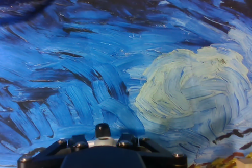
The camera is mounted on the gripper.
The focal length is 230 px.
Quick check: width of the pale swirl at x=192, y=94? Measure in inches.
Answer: The real-world width of the pale swirl at x=192, y=94 is close to 7.8in.
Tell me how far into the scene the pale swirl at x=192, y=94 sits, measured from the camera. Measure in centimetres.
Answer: The estimated depth of the pale swirl at x=192, y=94 from the camera is 43.1cm.
